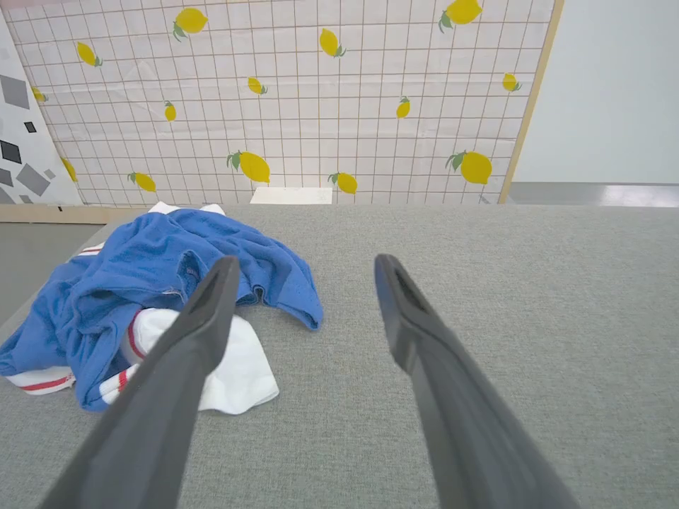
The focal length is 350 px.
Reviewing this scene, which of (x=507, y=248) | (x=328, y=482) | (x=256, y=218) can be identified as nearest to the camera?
(x=328, y=482)

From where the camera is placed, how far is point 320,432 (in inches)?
8.40

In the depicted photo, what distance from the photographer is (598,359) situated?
0.258 meters

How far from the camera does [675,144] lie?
1101mm

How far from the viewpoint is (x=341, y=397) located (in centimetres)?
23.0

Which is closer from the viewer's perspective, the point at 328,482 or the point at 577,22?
the point at 328,482

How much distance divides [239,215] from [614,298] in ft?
1.249

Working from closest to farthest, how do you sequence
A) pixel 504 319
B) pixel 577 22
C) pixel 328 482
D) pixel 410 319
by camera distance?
pixel 410 319, pixel 328 482, pixel 504 319, pixel 577 22

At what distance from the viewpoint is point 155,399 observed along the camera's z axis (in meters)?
0.060

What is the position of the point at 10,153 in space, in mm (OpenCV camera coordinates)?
(-975, -300, 876)

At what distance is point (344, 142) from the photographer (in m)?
0.889

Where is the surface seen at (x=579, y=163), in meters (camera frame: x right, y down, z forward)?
(0.732, -0.280, 1.129)

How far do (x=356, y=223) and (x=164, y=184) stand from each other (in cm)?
78.0

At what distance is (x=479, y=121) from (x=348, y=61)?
1.141 ft

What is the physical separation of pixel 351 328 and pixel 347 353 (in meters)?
0.023

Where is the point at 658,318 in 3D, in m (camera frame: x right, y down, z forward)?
(0.246, 0.050, 0.291)

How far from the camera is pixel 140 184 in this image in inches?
37.44

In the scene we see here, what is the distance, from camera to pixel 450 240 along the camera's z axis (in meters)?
0.378

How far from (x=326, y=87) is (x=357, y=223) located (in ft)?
1.775

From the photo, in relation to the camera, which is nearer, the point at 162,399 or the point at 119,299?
the point at 162,399

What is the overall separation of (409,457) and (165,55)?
916 mm

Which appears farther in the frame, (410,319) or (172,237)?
(172,237)

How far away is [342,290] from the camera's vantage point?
0.308 metres
